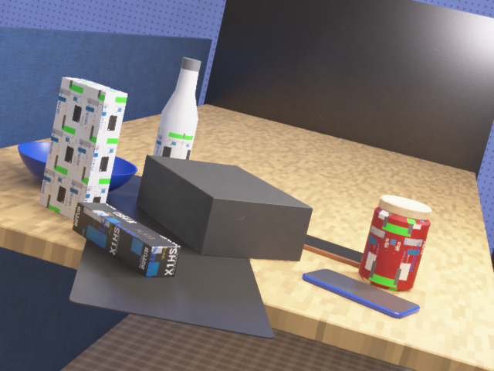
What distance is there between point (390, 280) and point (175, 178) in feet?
1.105

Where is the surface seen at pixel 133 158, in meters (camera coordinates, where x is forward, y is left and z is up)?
(1.792, 0.222, 0.054)

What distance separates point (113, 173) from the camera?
1484 millimetres

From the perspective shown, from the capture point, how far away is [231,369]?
2.594 m

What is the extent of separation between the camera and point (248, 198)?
49.56 inches

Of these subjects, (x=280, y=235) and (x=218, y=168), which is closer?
(x=280, y=235)

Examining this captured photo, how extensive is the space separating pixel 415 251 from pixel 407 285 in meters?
0.050

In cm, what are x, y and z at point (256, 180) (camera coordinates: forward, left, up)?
(140.0, -1.5, 0.8)

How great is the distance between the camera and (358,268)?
1.356 m

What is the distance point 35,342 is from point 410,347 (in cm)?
125.7

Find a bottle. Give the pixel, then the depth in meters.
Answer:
(180, 115), 1.465 meters

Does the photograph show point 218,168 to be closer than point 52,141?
No

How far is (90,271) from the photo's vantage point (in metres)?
1.058

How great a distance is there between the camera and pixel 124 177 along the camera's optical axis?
138.6 cm

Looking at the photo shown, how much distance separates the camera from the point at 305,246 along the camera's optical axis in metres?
1.391

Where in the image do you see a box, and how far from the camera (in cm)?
(223,209), 122.3 cm

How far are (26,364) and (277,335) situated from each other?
3.437ft

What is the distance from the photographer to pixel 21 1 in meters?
4.478

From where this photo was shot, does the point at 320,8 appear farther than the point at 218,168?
Yes
